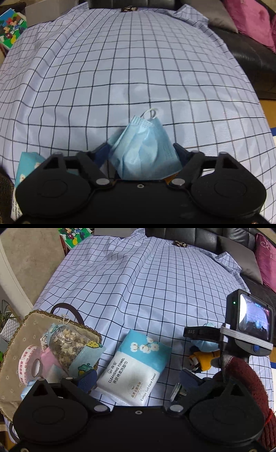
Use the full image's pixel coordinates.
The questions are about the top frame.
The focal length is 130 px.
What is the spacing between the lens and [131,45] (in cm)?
28.3

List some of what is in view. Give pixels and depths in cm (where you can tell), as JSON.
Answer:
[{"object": "checked cloth", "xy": [138, 69], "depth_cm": 23.9}, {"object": "light blue face mask", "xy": [143, 151], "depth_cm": 11.6}, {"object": "black sofa", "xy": [250, 57]}]

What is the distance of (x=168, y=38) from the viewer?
314 millimetres

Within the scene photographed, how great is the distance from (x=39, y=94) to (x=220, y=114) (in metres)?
0.35

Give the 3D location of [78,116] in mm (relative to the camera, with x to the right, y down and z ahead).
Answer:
(-101, 5, 191)

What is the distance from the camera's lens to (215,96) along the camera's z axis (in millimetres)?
212

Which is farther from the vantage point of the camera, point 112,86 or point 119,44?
point 119,44

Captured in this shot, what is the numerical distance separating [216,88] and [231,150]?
0.12m

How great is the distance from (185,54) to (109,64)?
18.1 cm

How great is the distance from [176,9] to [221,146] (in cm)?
96.3

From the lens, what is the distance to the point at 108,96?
207 millimetres

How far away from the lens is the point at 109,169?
151 mm

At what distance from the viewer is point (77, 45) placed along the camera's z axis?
0.29 meters

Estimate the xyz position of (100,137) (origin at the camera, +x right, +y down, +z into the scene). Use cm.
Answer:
(-5.9, 3.5, 17.9)

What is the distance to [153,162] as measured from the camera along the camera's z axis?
11.1 cm

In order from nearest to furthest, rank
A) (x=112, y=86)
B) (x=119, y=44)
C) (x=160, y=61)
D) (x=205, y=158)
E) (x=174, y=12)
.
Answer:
1. (x=205, y=158)
2. (x=112, y=86)
3. (x=160, y=61)
4. (x=119, y=44)
5. (x=174, y=12)

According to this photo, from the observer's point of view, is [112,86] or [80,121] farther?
[112,86]

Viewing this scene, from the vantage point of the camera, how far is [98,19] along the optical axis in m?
0.44
